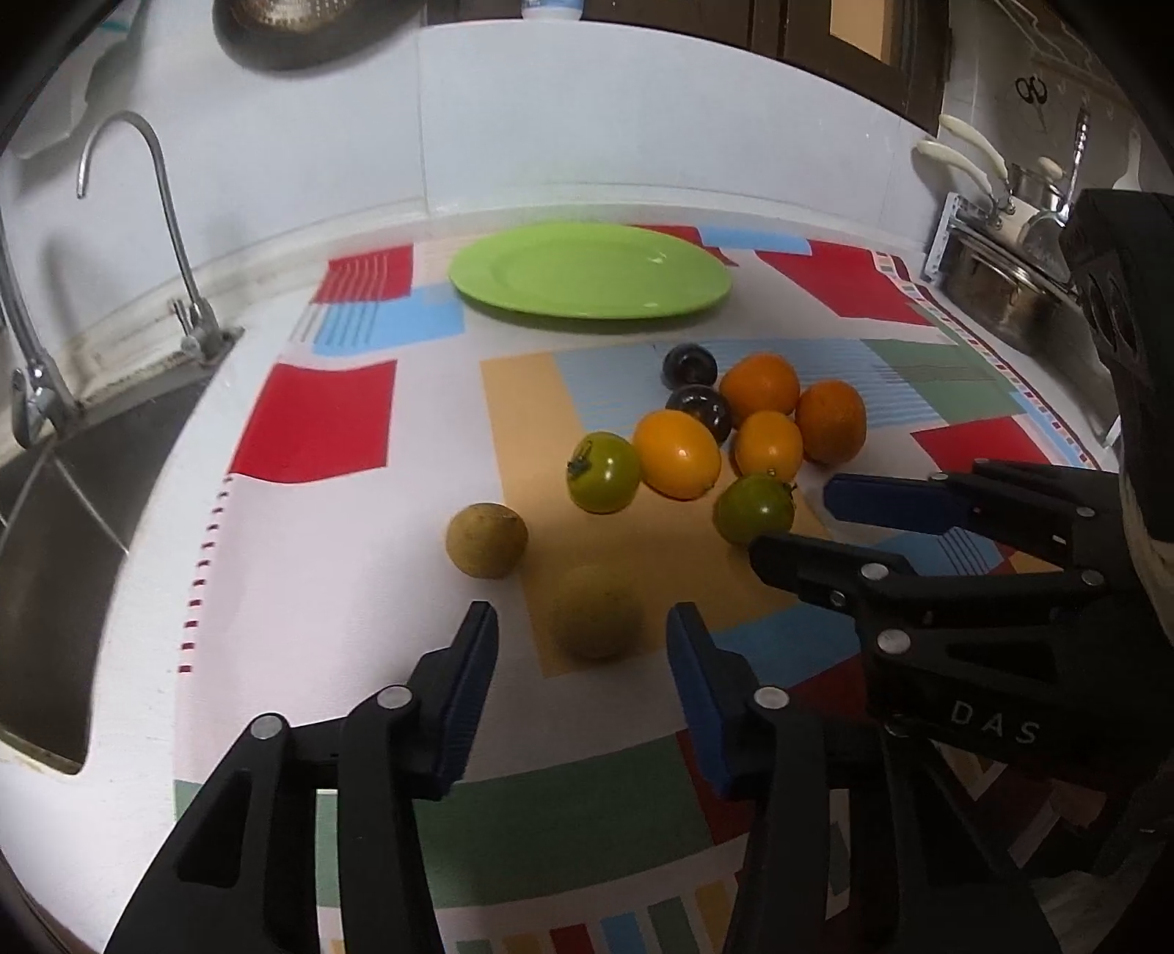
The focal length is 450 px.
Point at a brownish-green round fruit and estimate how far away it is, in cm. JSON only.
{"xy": [486, 538], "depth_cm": 13.7}
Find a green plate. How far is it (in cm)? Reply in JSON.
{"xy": [560, 269], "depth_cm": 33.0}
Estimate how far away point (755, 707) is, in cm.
7.1
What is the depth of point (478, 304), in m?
0.294
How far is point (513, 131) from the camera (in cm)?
31.3
